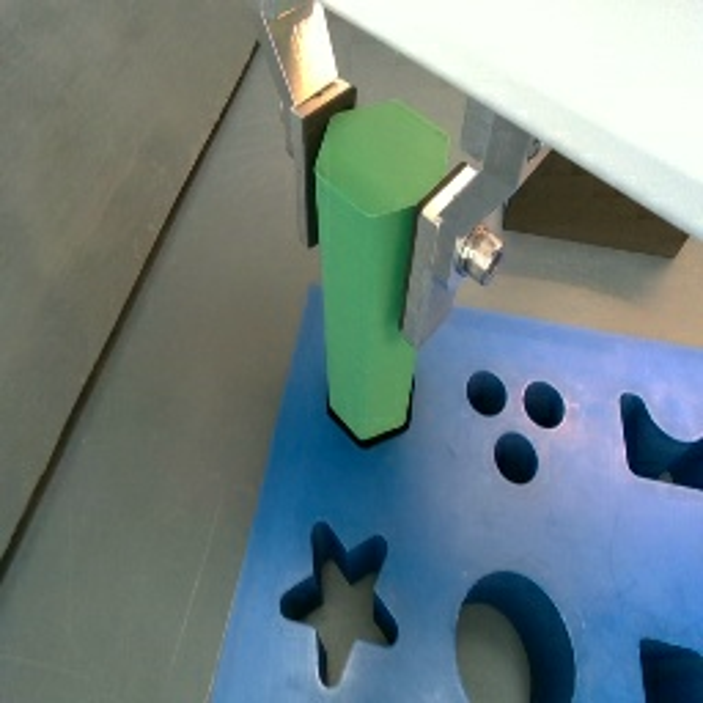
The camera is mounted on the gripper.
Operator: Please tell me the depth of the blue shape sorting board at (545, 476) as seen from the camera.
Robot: Around 18.4 cm.
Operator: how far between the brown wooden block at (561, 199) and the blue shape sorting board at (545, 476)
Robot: Around 17.3 cm.
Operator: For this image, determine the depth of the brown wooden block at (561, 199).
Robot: Around 29.2 cm.
